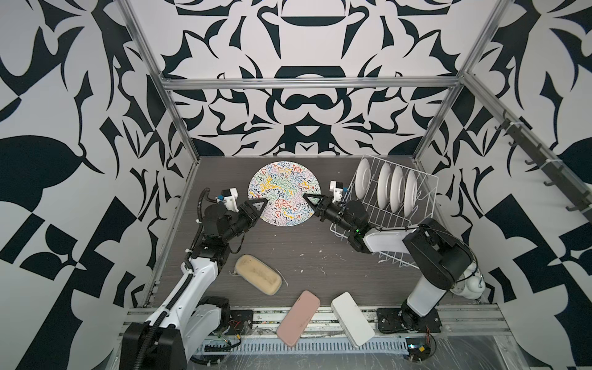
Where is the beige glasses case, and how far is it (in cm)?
(258, 274), 81.7 cm
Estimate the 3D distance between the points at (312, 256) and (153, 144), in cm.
77.0
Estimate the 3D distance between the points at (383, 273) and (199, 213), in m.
0.681
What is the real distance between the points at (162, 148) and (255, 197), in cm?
51.7
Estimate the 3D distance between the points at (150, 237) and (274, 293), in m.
0.532
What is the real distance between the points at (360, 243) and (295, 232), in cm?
33.0
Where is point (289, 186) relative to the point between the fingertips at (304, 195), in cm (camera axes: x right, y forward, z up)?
-5.4, 1.3, 3.2
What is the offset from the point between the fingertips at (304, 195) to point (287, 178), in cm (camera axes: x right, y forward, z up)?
-6.2, 2.6, 6.1
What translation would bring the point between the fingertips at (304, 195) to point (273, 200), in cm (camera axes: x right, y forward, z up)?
-10.9, -1.9, -1.5
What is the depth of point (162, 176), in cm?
100.2
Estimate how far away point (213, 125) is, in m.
1.137
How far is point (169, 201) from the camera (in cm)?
103.4
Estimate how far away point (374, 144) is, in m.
1.240
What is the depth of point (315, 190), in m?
0.844
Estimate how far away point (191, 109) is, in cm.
106.8
